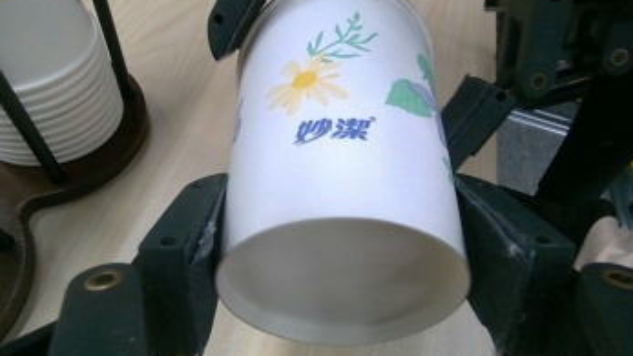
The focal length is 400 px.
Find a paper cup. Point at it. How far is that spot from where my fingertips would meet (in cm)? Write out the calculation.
Where the fingertips would meet: at (333, 203), depth: about 11.4 cm
Paper cup: at (343, 272), depth: about 7.5 cm
Ahead = object depth - fingertip depth = 7.5 - 11.4 = -3.9 cm
Right of the fingertips: about -0.1 cm
Down from the fingertips: about 1.1 cm
Straight-line distance = sqrt(ahead^2 + right^2 + down^2) = sqrt((-3.9)^2 + (-0.1)^2 + 1.1^2) = 4.1 cm
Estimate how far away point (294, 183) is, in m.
0.069
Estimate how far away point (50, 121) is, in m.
0.178
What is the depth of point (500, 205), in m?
0.078
